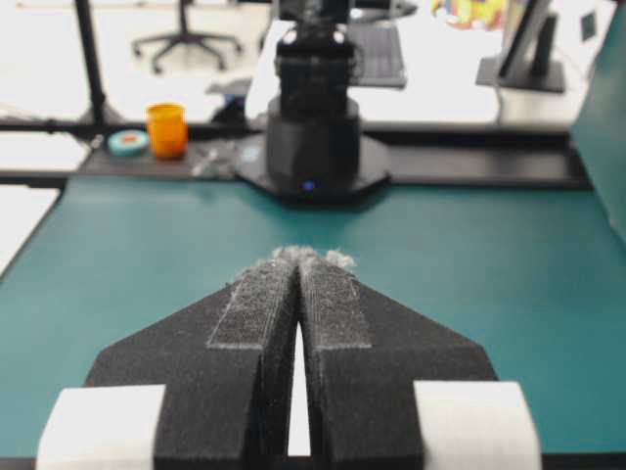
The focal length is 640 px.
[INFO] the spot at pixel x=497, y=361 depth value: 54.5 centimeters
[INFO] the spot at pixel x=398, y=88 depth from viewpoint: 115.8 centimeters
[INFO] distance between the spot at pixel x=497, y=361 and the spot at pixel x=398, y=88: 72.4 centimeters
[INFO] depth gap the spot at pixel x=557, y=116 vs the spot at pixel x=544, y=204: 26.5 centimeters
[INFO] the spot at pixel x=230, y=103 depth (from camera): 102.9 centimeters
